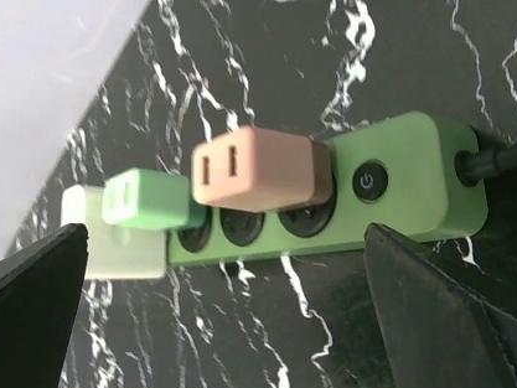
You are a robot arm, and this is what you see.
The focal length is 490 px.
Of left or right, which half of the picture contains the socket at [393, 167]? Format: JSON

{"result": "right"}

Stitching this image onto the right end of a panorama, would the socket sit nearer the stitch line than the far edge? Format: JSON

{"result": "no"}

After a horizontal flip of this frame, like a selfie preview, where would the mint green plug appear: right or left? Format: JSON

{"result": "right"}

